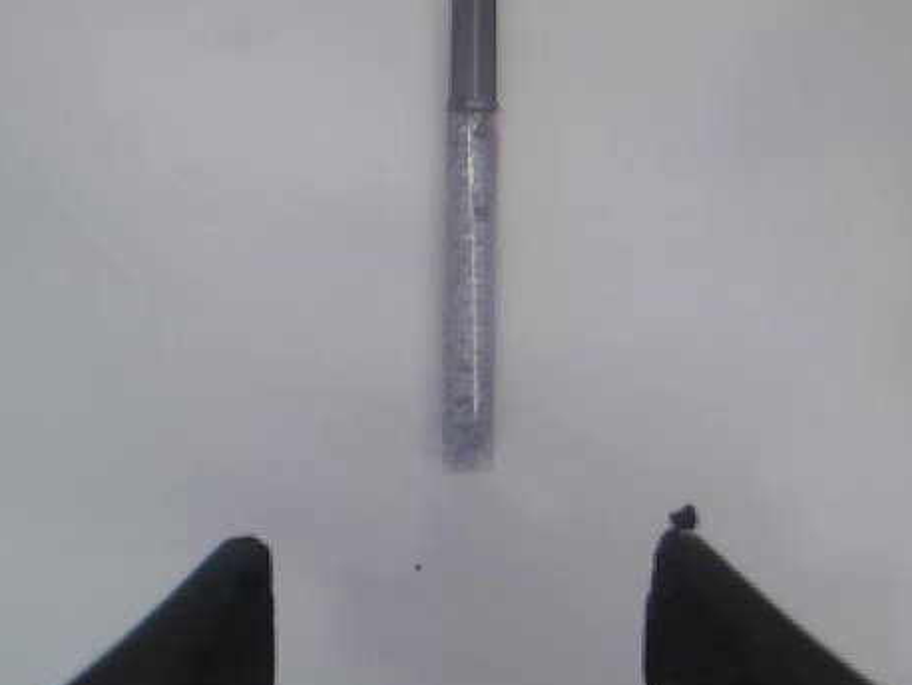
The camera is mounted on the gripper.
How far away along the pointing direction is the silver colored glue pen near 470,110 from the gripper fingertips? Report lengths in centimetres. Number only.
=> 16.1
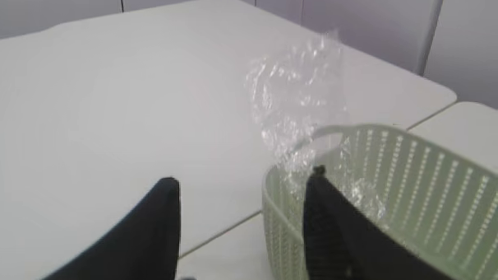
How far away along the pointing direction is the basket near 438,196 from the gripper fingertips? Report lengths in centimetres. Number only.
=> 17.7
